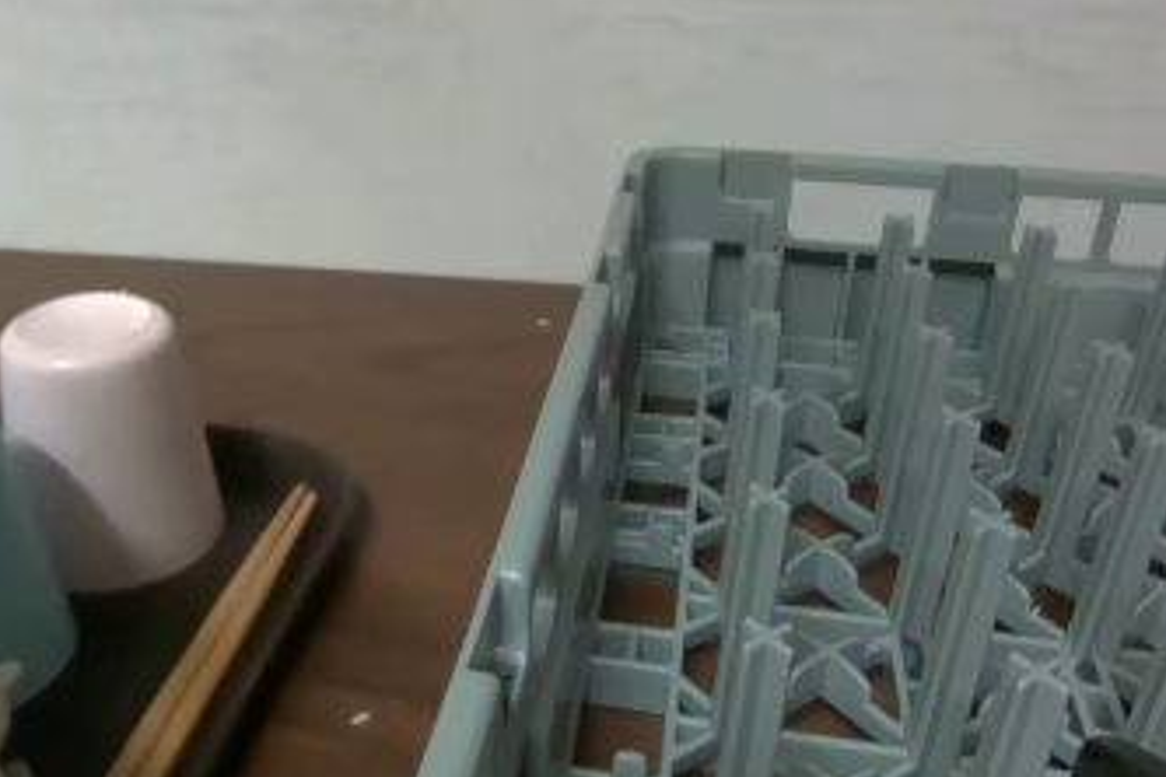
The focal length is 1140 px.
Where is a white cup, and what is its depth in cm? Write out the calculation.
Position in the image: (113, 435)
Edge pixels: (70, 294), (143, 586)
Apparent size = √((143 − 70)² + (586 − 294)²) = 301 px
Actual size ≈ 10.2 cm
Distance from the camera = focal length × actual size ÷ apparent size = 1140 × 10.2 ÷ 301 = 38.6 cm
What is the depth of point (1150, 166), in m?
0.544
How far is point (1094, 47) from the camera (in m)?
0.524
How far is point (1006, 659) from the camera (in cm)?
34.8
